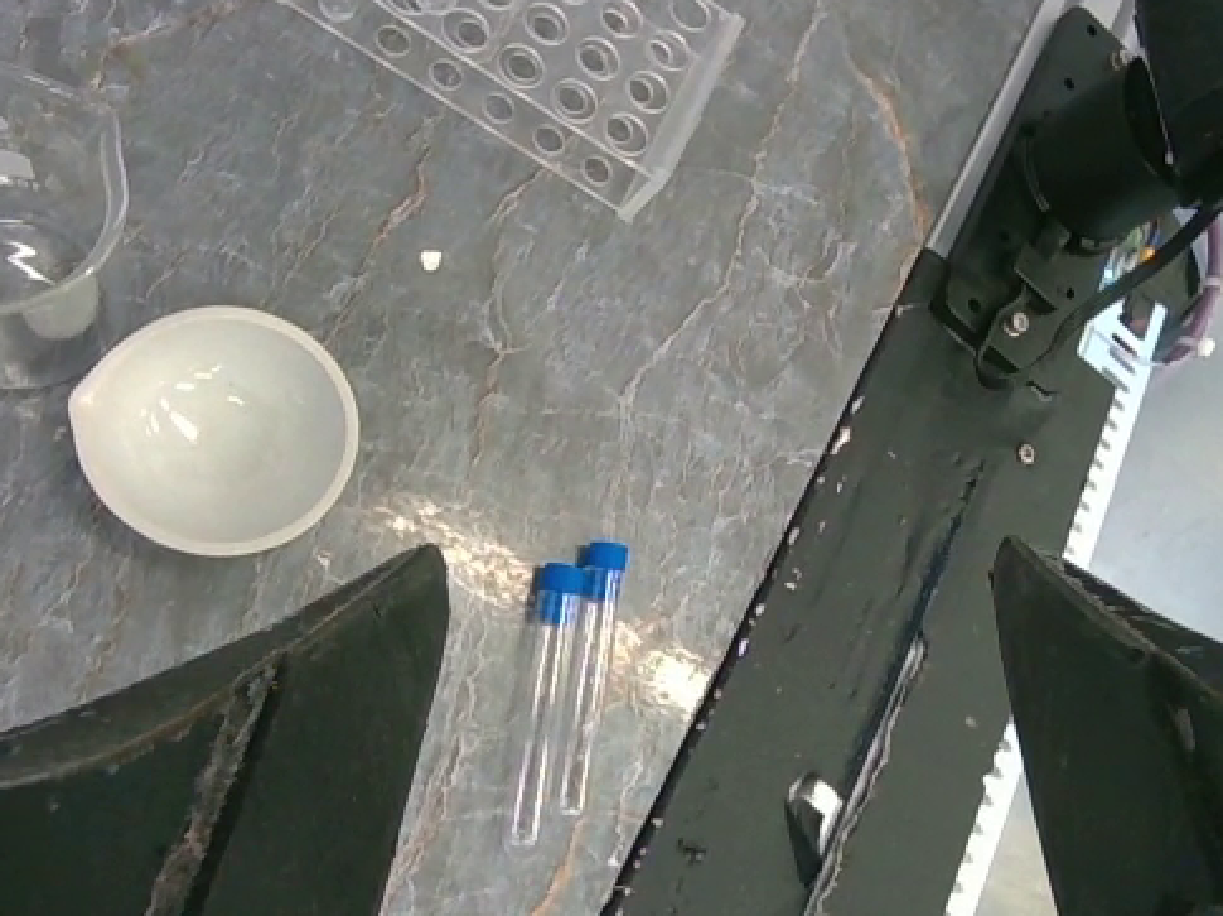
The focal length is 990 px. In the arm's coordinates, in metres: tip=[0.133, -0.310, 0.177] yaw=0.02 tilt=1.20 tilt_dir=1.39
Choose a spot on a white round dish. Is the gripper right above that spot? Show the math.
White round dish: at (215, 427)
Going straight down, the gripper lands at: (475, 648)
Offset right in the image ≈ -0.076 m
Offset up in the image ≈ 0.054 m
Image right, in the arm's axes = (cos(yaw), sin(yaw)) = (cos(0.02), sin(0.02)) = (1.000, 0.020)
Image up, in the arm's axes = (-sin(yaw), cos(yaw)) = (-0.020, 1.000)
Move = offset right × image right + offset up × image up = -0.076 × (1.000, 0.020) + 0.054 × (-0.020, 1.000) = (-0.077, 0.052) m
New position = tip + move = (0.133, -0.310) + (-0.077, 0.052) = (0.056, -0.258) m
Length of the move = √((-0.077)² + 0.052²) = 0.093 m
Lined up (within 0.02 m)? 0.093 ≥ 0.02, so no
